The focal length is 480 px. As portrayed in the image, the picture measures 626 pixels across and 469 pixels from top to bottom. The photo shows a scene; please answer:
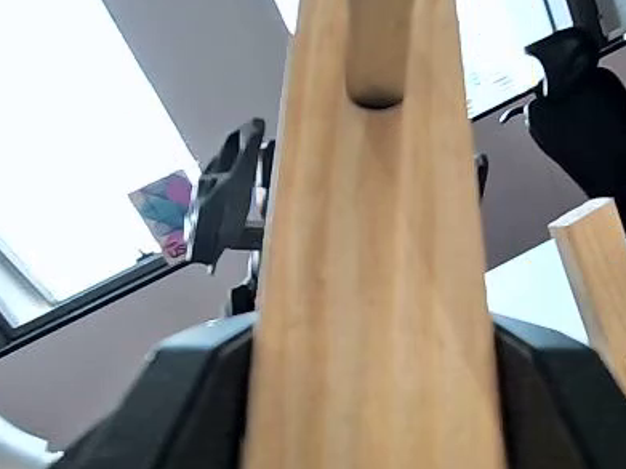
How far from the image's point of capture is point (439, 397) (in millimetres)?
72

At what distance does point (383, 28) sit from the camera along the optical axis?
3.62 inches

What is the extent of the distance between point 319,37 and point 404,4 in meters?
0.026

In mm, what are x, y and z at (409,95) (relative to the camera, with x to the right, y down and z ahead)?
(19, -27, 100)

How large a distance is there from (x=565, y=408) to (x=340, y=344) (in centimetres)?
3.5

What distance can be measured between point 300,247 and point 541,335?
0.044 m

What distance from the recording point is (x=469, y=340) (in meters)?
0.076

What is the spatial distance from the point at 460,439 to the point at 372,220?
0.041 meters

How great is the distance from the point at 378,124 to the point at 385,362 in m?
0.047

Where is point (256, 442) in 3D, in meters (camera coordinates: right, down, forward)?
(-0.009, 0.032, 0.071)

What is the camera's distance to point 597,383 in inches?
2.34

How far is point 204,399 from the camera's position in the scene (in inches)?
2.53

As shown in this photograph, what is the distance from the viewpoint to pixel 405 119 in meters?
0.098

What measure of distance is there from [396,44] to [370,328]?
52 mm

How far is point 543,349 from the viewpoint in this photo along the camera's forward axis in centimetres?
6.7

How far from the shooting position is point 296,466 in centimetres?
6.9

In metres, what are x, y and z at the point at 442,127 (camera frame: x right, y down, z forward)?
(0.025, -0.021, 0.097)

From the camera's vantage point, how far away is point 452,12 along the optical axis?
11.1 cm
